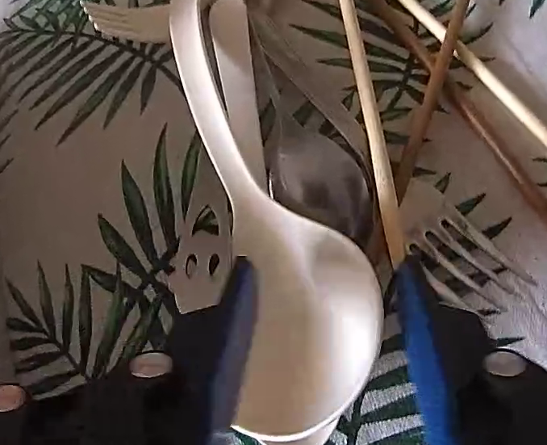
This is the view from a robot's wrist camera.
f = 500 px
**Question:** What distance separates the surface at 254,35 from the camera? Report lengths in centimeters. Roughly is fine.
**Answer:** 19 cm

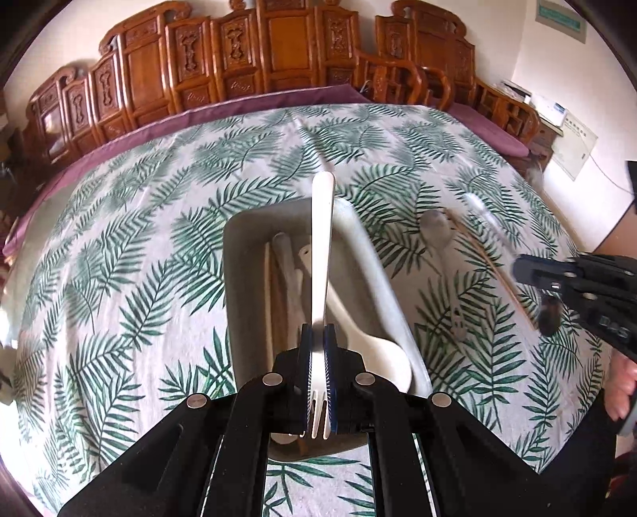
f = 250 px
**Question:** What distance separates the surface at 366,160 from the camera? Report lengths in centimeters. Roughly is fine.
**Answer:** 37 cm

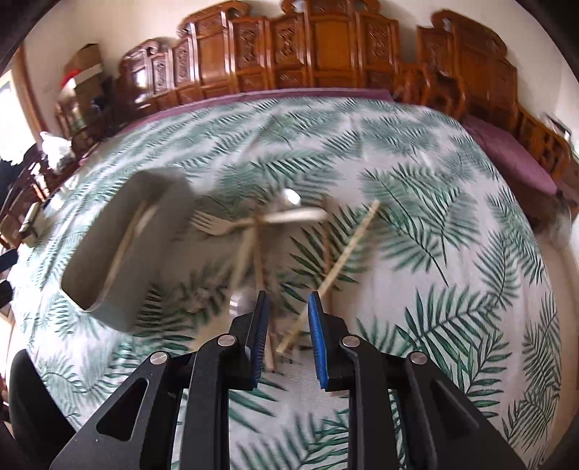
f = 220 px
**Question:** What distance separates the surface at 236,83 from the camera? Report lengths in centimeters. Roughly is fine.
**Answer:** 103 cm

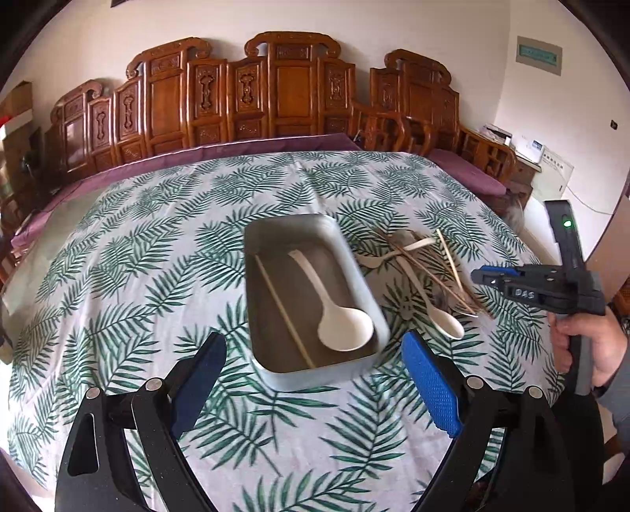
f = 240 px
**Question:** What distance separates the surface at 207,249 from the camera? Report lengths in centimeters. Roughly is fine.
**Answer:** 34 cm

